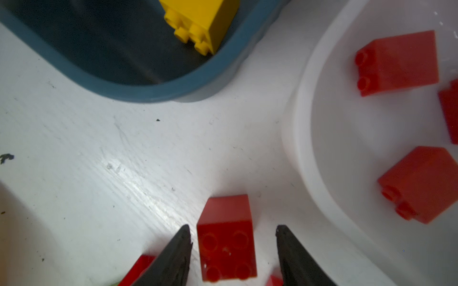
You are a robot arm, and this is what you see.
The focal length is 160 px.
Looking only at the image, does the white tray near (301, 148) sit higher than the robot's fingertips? Yes.
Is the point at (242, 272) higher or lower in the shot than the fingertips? The point at (242, 272) is lower in the shot.
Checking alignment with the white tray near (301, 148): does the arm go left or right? Pretty sure it's right.
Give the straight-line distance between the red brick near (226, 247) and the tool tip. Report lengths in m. It's 0.008 meters.
